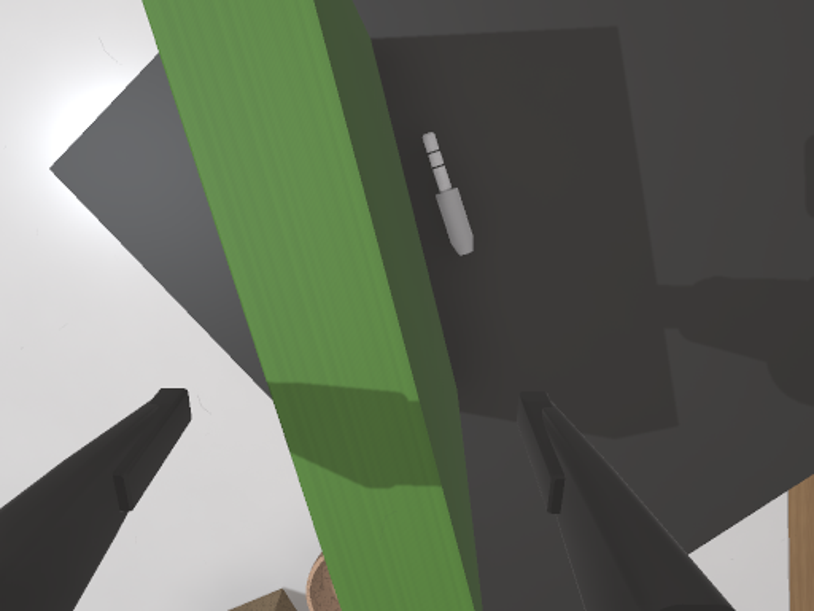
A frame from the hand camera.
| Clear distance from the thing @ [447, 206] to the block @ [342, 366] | 0.013 metres |
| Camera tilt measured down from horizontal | 76 deg |
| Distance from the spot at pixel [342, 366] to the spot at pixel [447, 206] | 0.176 metres |
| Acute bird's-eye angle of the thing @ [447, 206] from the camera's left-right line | 71 deg |
